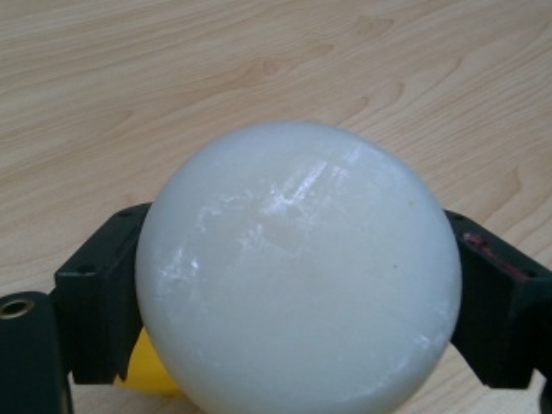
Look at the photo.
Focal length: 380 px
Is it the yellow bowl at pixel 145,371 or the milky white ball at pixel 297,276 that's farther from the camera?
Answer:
yellow bowl
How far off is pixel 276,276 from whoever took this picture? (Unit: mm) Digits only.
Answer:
60
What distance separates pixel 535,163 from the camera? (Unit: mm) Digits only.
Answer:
261
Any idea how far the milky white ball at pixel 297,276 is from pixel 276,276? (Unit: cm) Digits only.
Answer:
0.3
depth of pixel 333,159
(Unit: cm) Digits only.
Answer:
6.8
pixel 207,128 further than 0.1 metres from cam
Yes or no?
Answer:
Yes.
